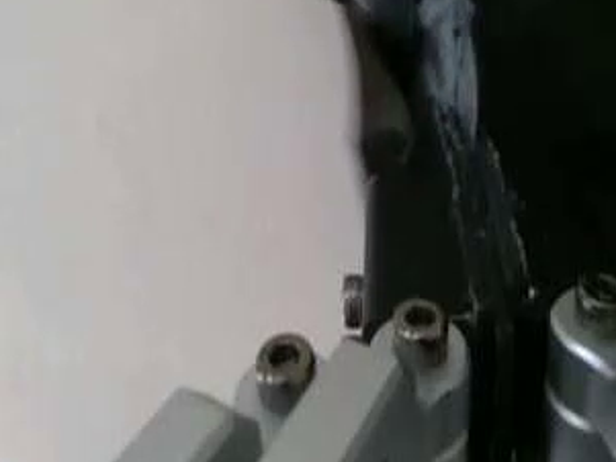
<question>Please tell me the depth of point (504, 99) as seen from the camera. Tell me briefly.</question>
<answer>Depth: 14.1 centimeters.</answer>
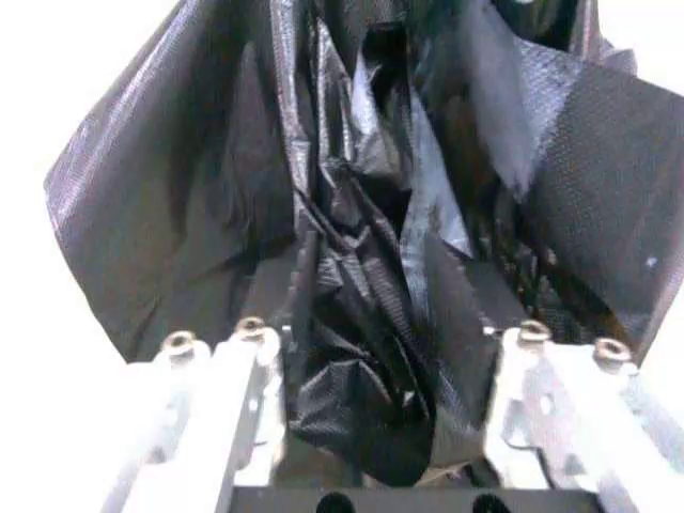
<question>Please tell me the depth of point (19, 121) as seen from the camera. Tell me briefly.</question>
<answer>Depth: 15.4 centimeters.</answer>
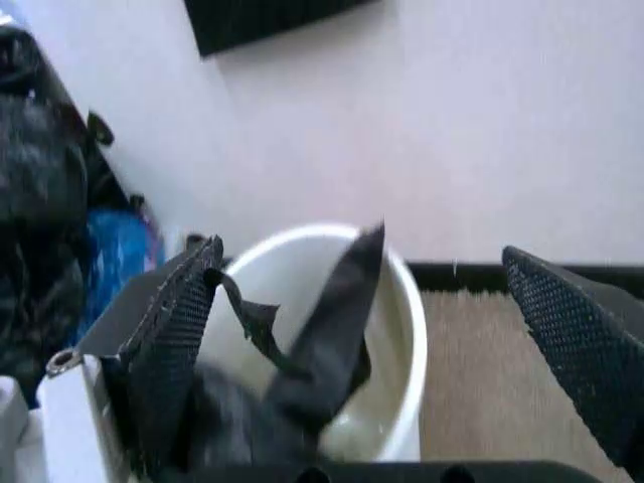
<question>Please tell me the depth of point (415, 244) as seen from the camera. Tell me briefly.</question>
<answer>Depth: 60.9 centimeters.</answer>
